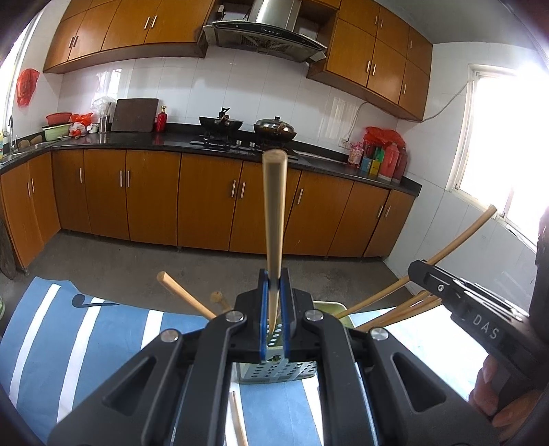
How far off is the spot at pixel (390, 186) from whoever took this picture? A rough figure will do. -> 5 feet
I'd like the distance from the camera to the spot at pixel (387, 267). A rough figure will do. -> 6 feet
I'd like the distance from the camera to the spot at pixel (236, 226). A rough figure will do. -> 5 feet
